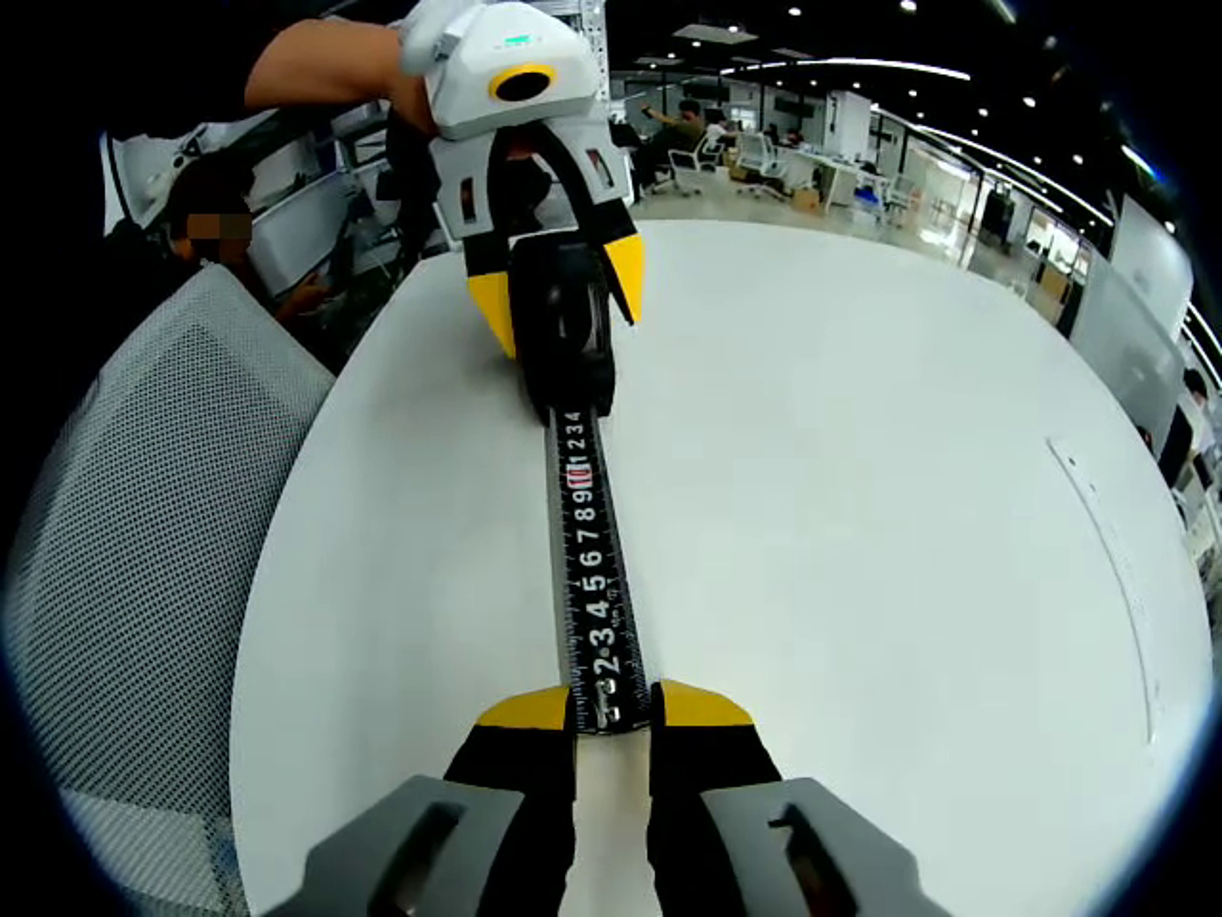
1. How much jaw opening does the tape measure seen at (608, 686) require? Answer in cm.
Roughly 2.4 cm
